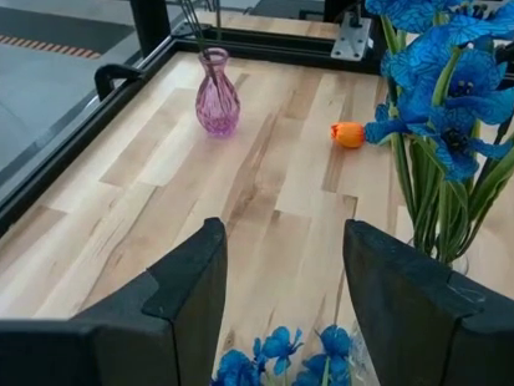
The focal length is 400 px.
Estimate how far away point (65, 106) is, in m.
2.198
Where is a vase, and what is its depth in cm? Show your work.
Position in the image: (217, 101)
Opposite edges: (217, 49), (217, 136)
Size in pixels = 136 - 49 = 87 px
Physical size ≈ 11.4 cm
Distance = focal length * physical size / size in pixels = 400 * 11.4 / 87 = 52.4 cm
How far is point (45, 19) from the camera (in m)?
3.044
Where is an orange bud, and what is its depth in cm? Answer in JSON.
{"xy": [347, 132], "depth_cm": 50.5}
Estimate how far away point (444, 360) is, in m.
0.061
